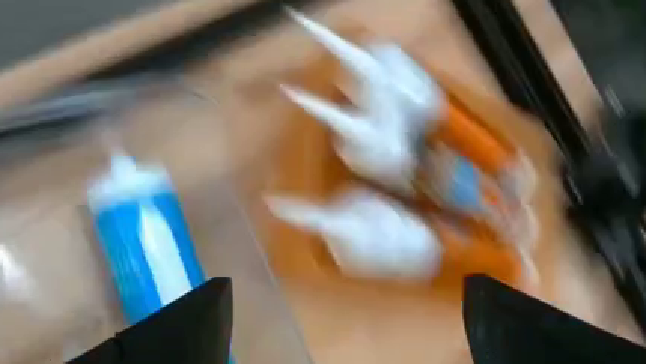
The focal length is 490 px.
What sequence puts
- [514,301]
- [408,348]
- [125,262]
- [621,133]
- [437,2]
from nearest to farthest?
[514,301], [125,262], [408,348], [437,2], [621,133]

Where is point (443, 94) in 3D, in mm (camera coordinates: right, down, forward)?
(85, -62, 353)

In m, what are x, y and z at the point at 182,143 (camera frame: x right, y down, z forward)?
(-0.094, -0.025, 0.326)

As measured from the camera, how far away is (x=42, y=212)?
0.267 m

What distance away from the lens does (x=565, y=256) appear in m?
0.545

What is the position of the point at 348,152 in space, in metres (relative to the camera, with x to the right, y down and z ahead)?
(0.016, -0.018, 0.312)

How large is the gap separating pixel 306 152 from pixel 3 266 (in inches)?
8.31

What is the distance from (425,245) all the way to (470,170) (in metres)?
0.081

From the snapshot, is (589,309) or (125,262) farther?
(589,309)

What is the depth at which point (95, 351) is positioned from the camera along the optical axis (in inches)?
2.67

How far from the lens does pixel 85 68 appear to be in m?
0.294

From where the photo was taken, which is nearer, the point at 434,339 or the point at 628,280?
the point at 434,339

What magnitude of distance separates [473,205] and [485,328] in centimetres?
27.9

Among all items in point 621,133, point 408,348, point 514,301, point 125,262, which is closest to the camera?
point 514,301

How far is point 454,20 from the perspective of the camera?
509 mm

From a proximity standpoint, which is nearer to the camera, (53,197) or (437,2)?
(53,197)

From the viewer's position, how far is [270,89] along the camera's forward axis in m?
0.376

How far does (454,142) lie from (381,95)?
0.073m

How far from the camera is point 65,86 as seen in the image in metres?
0.286

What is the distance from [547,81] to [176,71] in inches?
16.42

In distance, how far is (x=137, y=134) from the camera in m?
0.310

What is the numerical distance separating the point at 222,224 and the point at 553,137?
41.9cm

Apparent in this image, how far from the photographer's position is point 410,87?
0.328 meters
